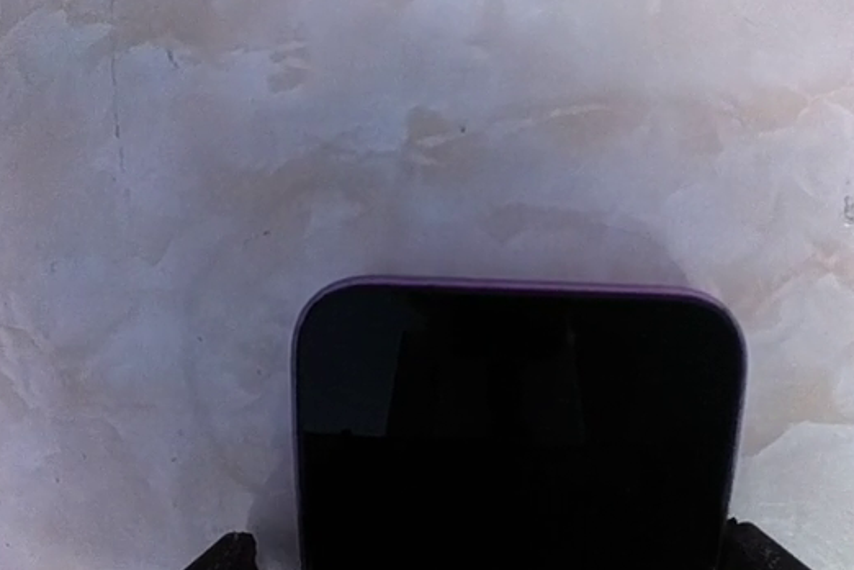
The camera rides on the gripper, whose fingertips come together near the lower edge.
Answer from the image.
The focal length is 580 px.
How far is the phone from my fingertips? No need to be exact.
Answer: 0.03 metres.
